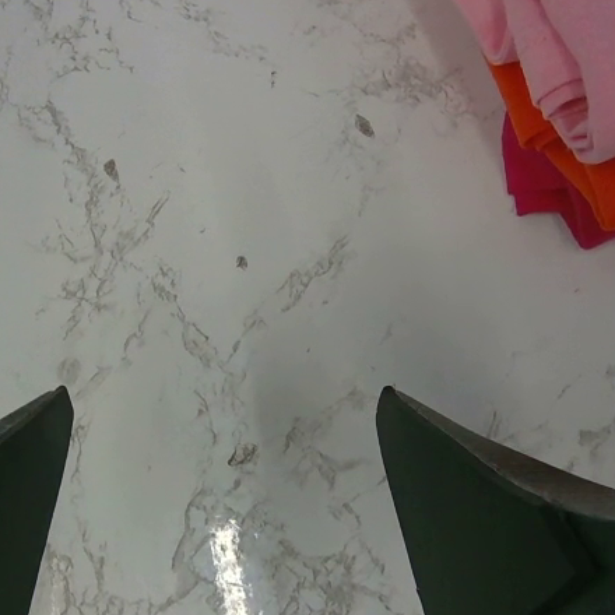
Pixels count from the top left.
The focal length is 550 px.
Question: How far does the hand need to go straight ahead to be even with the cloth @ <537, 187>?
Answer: 0.086 metres in the pointing direction.

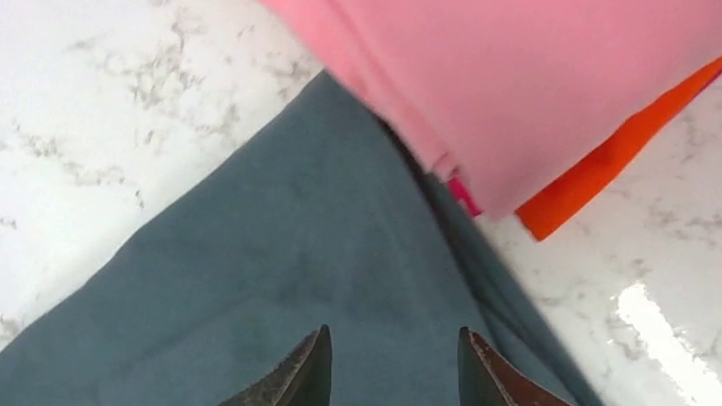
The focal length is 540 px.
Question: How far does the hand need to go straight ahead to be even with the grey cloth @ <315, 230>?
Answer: 0.084 metres in the pointing direction.

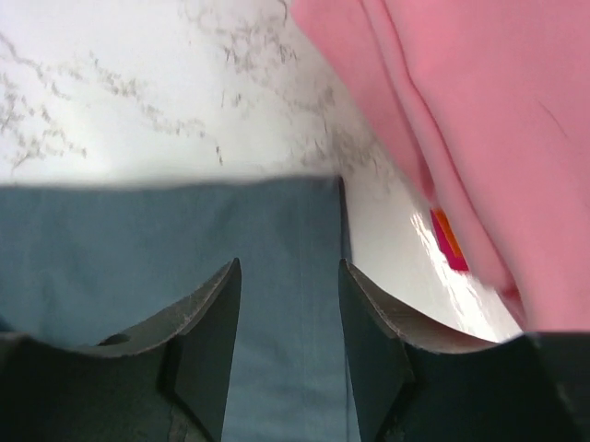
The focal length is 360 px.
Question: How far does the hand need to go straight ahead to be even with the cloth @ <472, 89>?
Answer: 0.019 metres in the pointing direction.

